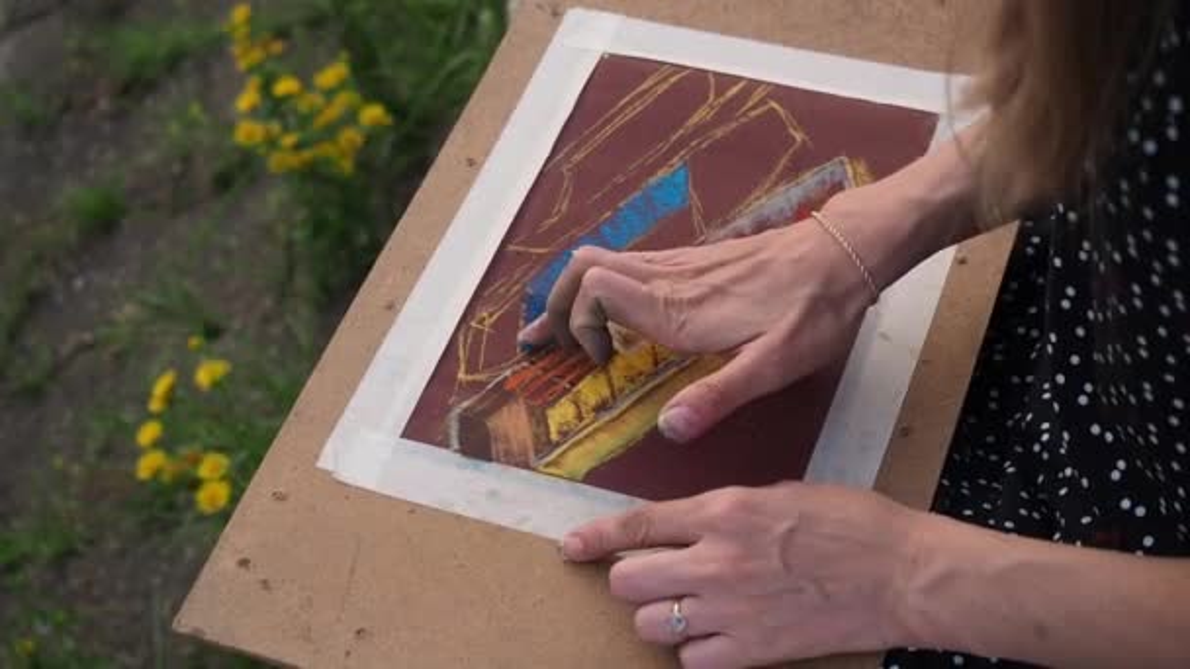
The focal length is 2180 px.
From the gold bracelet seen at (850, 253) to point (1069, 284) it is 10.9 cm.
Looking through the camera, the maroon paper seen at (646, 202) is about 114.3 cm away.
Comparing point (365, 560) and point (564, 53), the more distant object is point (564, 53).
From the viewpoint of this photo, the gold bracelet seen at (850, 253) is 108.1 cm away.
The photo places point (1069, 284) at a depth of 103.8 cm.
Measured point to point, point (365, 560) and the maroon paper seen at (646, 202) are 24.5 cm apart.
